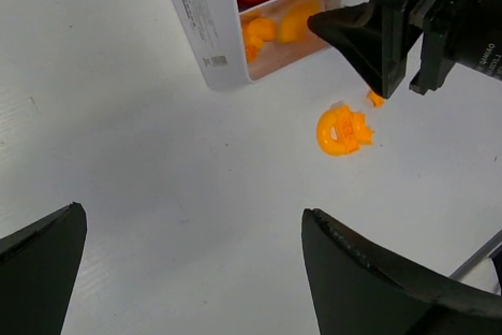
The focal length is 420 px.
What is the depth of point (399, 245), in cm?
47.0
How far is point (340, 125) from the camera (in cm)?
41.8
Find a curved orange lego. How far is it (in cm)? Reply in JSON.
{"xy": [347, 124], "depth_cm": 42.0}
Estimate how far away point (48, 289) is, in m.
0.117
